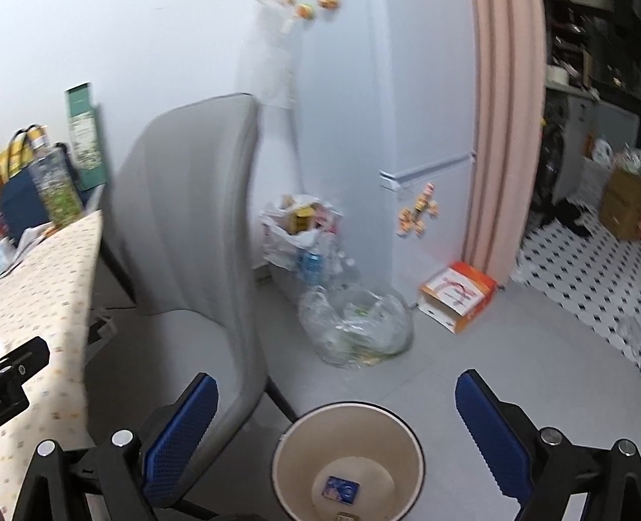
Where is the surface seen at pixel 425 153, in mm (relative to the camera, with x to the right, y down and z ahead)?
(307, -325, 851)

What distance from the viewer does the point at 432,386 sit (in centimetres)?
90.5

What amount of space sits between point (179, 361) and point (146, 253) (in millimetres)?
262

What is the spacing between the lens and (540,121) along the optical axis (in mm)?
758

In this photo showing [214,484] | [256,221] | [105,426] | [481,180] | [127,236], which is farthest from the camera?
[256,221]

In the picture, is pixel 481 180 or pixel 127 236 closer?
pixel 127 236

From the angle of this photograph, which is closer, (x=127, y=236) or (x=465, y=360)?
(x=127, y=236)

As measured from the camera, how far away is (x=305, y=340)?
1.141 meters

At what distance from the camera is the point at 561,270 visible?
125.7 centimetres

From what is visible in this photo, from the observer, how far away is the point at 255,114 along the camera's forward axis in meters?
0.420

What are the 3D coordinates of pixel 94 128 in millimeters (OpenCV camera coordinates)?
(-723, -436, 728)

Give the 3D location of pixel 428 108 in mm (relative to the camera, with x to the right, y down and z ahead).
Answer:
(302, -444, 779)

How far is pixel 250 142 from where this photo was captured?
407mm

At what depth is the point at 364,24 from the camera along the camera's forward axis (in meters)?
0.628

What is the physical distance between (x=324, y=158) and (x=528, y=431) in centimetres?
108.6

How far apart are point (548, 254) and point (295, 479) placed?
165.2 cm

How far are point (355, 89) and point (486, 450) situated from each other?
895mm

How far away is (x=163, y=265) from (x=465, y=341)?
3.333ft

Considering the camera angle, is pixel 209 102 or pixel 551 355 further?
pixel 551 355

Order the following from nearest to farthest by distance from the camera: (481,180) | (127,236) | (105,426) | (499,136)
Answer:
(105,426) < (127,236) < (499,136) < (481,180)

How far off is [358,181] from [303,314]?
46.3 centimetres

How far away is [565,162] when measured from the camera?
1.487m

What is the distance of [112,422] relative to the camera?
0.454m
